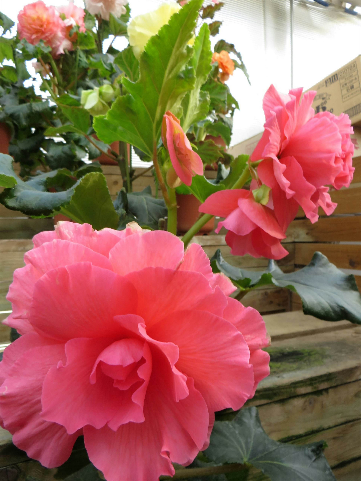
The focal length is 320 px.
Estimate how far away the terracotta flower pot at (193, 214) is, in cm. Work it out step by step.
Edges: (184, 194), (184, 233)
Real span: about 11.0 cm
Span in pixels = 233 - 194 = 39 px
Depth = focal length * real span / span in pixels = 320 * 11.0 / 39 = 90.3 cm
